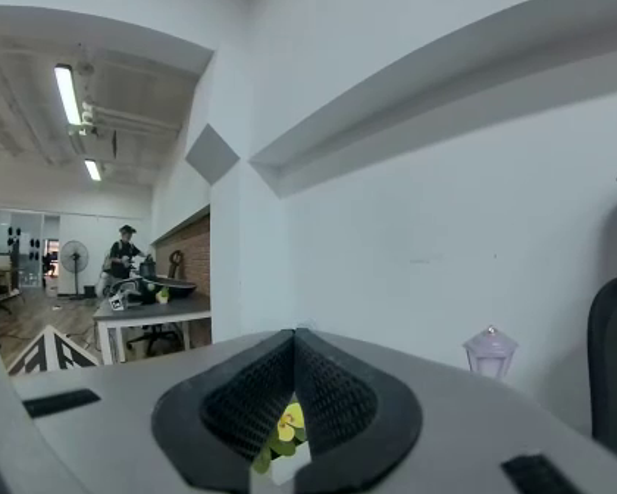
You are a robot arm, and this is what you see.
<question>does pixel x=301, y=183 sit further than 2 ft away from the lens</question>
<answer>yes</answer>
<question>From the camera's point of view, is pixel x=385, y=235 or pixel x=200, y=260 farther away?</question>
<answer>pixel x=200, y=260</answer>
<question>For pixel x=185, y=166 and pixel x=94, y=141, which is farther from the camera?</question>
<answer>pixel x=94, y=141</answer>
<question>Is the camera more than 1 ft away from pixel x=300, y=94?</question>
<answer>yes</answer>
